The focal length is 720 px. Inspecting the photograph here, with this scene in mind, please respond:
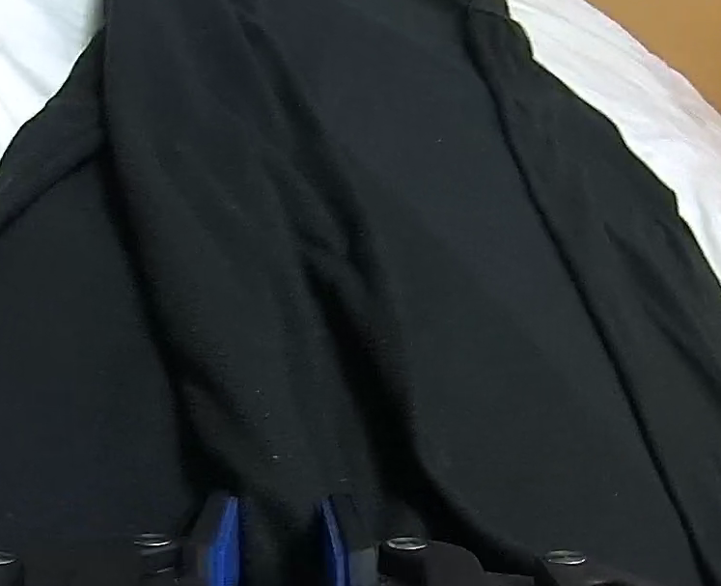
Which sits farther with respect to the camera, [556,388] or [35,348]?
[556,388]

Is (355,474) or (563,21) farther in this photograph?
(563,21)

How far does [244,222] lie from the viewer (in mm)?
234

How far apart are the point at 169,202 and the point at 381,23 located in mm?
295

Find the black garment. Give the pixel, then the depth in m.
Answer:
(321, 130), 0.297 m

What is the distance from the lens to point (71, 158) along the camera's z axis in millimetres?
214

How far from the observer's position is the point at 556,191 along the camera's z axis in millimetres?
410

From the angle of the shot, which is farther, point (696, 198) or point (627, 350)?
point (696, 198)

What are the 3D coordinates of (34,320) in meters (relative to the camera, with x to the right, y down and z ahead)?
(-0.084, 0.007, 0.173)

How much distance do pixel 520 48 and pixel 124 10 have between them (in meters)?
0.351

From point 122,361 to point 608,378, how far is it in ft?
0.720

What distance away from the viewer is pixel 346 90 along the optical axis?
1.180ft

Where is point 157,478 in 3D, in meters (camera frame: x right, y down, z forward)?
(-0.048, 0.044, 0.163)

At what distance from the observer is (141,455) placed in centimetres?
16.5

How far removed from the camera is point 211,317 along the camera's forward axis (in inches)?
7.68

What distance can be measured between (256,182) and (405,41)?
0.824 feet

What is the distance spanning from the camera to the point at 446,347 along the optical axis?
0.853 feet

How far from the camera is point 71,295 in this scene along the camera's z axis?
184mm
